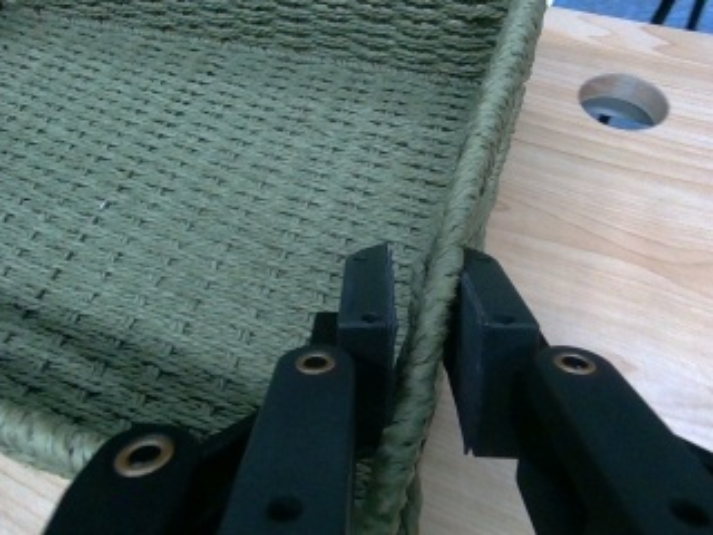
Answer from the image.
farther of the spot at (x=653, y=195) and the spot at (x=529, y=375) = spot at (x=653, y=195)
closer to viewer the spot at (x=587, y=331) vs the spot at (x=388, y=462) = spot at (x=388, y=462)
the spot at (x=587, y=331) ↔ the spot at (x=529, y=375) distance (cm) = 14
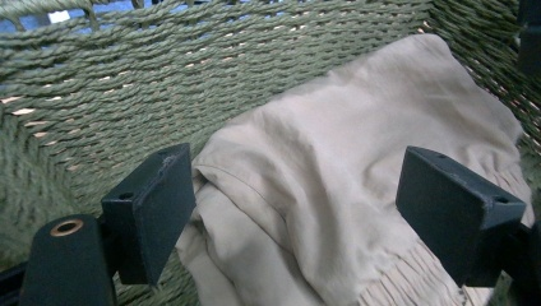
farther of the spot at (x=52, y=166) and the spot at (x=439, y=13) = spot at (x=439, y=13)
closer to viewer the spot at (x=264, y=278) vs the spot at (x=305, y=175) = spot at (x=264, y=278)
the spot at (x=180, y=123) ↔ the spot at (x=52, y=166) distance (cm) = 8
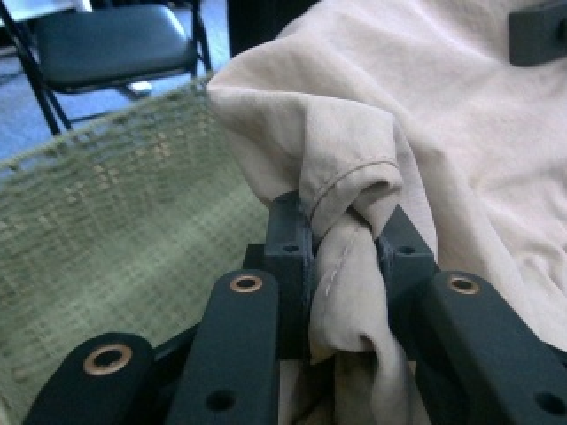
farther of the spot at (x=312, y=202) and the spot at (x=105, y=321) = spot at (x=105, y=321)
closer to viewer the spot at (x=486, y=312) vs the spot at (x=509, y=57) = spot at (x=486, y=312)
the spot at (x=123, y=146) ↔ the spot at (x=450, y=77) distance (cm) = 26
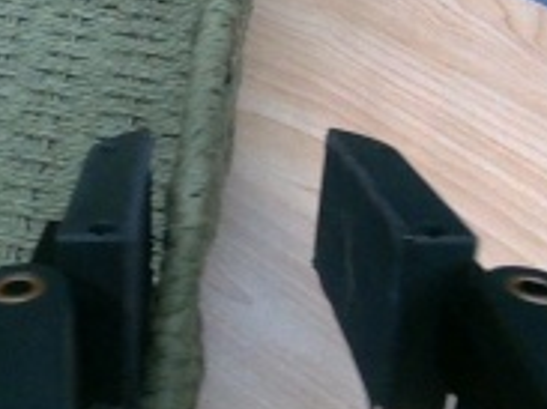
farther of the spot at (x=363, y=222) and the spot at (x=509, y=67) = spot at (x=509, y=67)
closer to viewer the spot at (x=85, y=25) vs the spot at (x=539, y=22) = spot at (x=85, y=25)
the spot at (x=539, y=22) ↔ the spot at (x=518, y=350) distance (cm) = 26
